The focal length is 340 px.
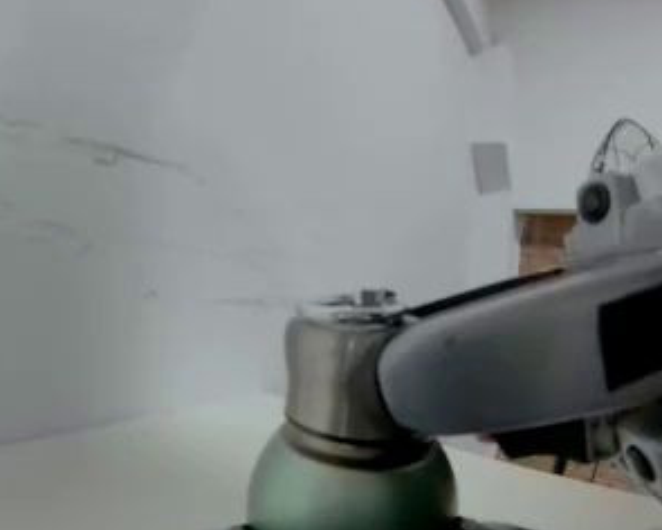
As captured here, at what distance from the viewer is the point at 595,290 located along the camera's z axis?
0.185ft

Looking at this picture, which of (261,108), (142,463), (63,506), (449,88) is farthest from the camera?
(449,88)

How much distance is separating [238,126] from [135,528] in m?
0.47

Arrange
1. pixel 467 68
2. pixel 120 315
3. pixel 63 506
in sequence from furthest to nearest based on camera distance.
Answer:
pixel 467 68 → pixel 120 315 → pixel 63 506

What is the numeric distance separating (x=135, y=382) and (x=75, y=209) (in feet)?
0.63

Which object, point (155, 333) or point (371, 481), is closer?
point (371, 481)

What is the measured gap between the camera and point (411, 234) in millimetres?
887

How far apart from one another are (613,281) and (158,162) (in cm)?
42.1

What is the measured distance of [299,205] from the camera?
557 millimetres

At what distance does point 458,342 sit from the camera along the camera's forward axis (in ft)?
0.21

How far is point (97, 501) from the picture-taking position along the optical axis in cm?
17.0

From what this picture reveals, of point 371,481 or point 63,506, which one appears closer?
point 371,481

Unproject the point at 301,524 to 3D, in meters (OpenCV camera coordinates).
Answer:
(-0.009, 0.073, 0.077)

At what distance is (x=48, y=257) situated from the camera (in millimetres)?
277

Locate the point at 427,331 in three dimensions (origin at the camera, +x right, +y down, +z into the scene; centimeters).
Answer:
(2.0, 1.3, 6.7)

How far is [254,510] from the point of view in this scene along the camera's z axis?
0.09m

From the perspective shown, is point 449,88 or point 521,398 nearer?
point 521,398

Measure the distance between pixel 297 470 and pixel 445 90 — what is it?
1.30m

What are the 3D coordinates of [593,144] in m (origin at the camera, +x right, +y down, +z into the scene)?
(1.027, -0.547, 1.191)

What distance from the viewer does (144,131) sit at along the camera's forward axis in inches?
14.19

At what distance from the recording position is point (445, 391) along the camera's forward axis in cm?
6.3

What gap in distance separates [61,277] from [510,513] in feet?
1.47

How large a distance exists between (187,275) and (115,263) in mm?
87
